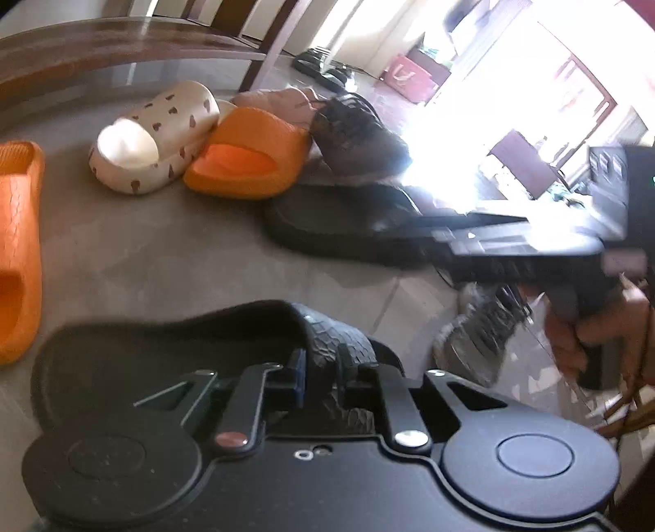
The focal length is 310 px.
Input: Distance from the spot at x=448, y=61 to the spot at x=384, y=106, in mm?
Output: 1548 mm
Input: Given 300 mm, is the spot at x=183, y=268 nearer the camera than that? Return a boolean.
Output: True
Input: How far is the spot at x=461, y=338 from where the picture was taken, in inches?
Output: 12.1 in
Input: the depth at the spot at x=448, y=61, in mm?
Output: 1968 mm
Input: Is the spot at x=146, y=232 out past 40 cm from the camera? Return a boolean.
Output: False
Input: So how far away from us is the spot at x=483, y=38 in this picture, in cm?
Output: 255.6 cm
